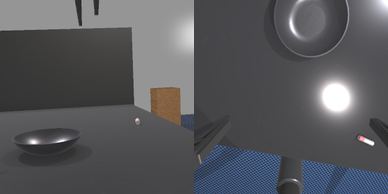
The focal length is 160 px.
the bowl near (311, 25) depth estimate	36.1 centimetres
farther target (the spot at pixel (325, 88), the spot at pixel (249, 180))	the spot at pixel (249, 180)
the spot at pixel (278, 7) camera range	32.9 centimetres
the spot at pixel (366, 173) to the spot at pixel (273, 51) depth separation	108.0 centimetres
true distance the battery near (365, 140) to the bowl near (311, 25)	35.3 centimetres
distance camera to the battery near (365, 140)	45.1 centimetres
